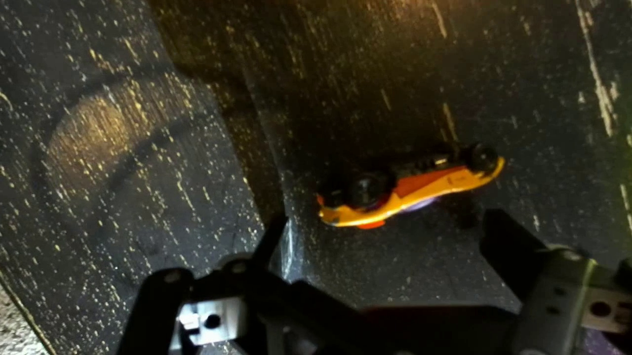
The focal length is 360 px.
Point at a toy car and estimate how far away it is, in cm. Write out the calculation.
Pixel: (393, 189)
Opposite edges: (320, 216), (497, 154)
Apparent span = sqrt((497 - 320)^2 + (216 - 154)^2) = 188 px
Actual span: about 7.9 cm
Distance = focal length * actual span / apparent span = 360 * 7.9 / 188 = 15.1 cm
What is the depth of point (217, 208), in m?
0.15
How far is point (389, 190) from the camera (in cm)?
14.7
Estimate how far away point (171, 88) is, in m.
0.14
